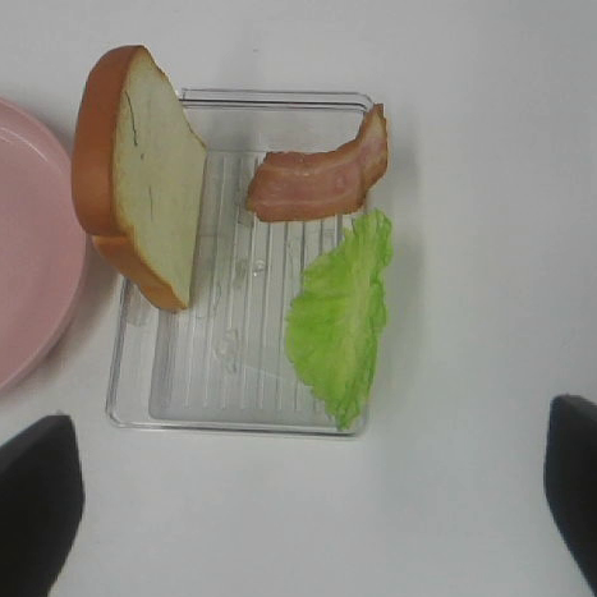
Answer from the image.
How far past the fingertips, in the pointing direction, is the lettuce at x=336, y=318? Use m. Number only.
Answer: 0.227
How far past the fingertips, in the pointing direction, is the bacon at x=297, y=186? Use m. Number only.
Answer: 0.293
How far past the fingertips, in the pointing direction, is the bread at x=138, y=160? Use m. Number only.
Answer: 0.194
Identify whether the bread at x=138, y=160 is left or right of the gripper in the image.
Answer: left
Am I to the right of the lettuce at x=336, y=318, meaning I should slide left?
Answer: no
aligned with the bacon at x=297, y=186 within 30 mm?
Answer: yes
